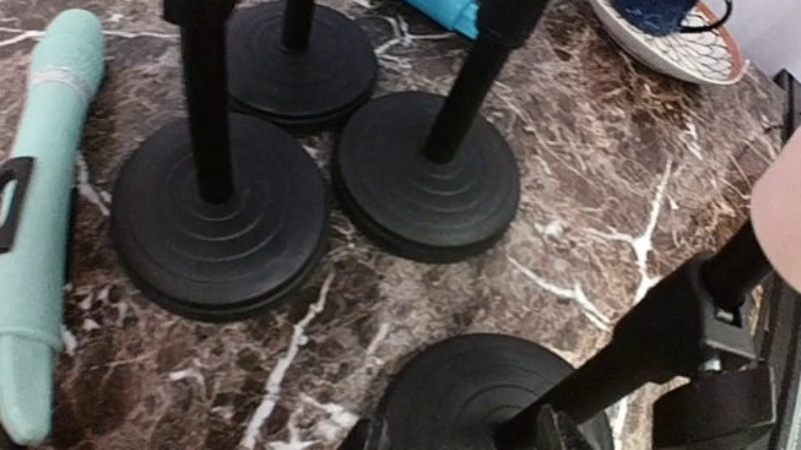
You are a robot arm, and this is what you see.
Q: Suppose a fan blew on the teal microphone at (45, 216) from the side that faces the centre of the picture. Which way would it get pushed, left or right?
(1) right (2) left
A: 2
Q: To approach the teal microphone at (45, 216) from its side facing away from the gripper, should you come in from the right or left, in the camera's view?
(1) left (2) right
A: 1
